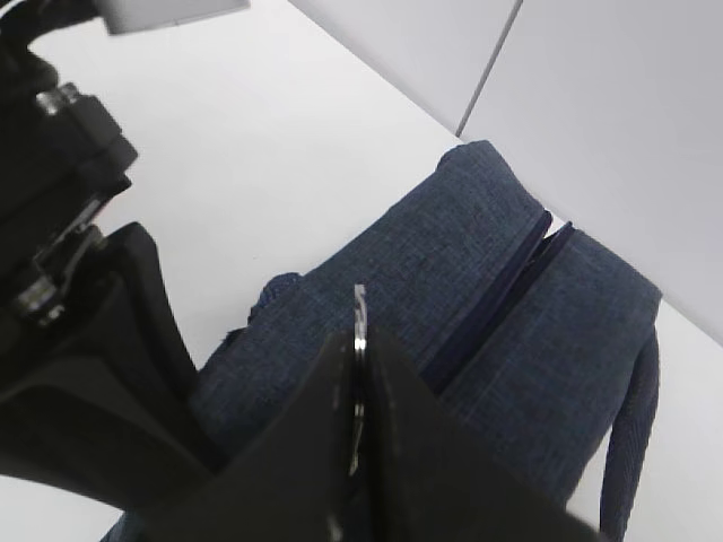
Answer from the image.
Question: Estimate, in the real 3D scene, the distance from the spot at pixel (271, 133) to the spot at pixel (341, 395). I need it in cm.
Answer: 45.5 centimeters.

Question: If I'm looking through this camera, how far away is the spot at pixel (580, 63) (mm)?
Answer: 464 millimeters.

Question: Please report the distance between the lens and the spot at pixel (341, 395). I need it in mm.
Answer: 89 millimeters.

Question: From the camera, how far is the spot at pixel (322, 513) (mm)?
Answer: 60 millimeters.

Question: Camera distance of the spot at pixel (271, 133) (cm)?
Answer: 51.6 centimeters.

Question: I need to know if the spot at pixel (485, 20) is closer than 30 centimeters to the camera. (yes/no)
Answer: No.

